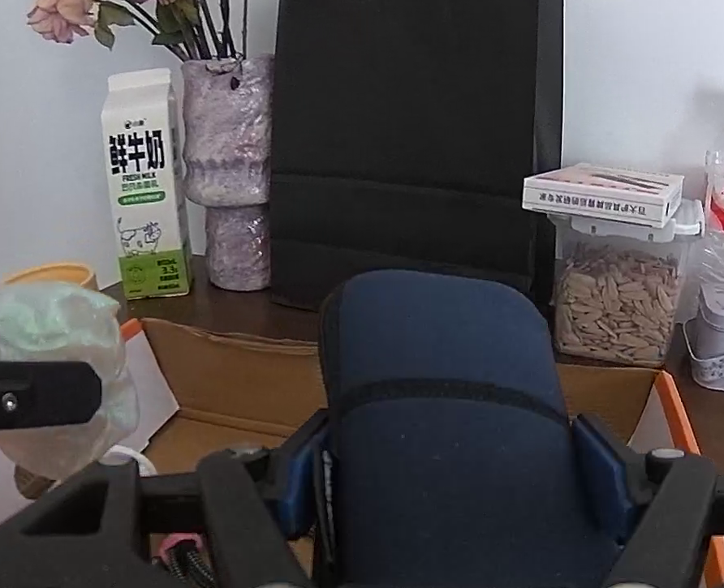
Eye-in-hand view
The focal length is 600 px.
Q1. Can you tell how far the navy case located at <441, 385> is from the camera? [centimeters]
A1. 12.2

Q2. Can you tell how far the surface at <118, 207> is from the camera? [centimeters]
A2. 57.9

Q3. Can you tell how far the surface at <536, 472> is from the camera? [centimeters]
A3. 10.6

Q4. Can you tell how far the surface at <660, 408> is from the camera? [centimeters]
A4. 27.5

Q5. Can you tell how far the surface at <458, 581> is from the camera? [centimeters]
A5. 9.2

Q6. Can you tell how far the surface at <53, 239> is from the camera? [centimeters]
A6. 97.2

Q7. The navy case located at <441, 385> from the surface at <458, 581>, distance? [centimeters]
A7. 4.2

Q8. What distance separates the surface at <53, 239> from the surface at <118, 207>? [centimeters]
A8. 49.5

